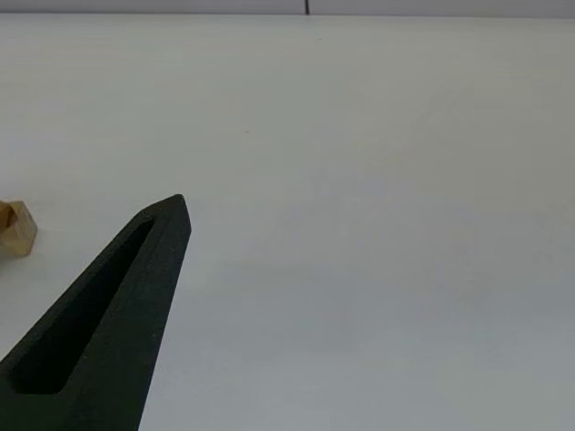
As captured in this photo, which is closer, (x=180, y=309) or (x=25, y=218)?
(x=180, y=309)

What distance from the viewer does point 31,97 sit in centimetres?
59.9

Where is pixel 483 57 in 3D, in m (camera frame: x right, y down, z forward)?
(0.208, -0.167, 0.604)

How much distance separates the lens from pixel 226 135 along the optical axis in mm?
527

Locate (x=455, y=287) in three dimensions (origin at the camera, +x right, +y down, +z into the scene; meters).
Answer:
(0.112, 0.048, 0.376)

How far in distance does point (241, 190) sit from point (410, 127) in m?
0.163

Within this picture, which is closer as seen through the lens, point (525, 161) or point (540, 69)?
point (525, 161)

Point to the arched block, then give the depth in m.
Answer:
(21, 232), 0.425 m

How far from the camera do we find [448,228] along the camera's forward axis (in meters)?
0.419

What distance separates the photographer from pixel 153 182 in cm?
48.4

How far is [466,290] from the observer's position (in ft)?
1.227

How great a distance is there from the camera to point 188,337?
1.204 feet

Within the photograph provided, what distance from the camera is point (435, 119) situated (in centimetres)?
52.4

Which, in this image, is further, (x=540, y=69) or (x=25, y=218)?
(x=540, y=69)

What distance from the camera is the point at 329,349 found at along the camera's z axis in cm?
35.0

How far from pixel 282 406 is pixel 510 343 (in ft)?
0.463

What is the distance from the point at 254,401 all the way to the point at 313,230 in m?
0.142

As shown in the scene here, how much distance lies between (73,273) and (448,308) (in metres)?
0.254
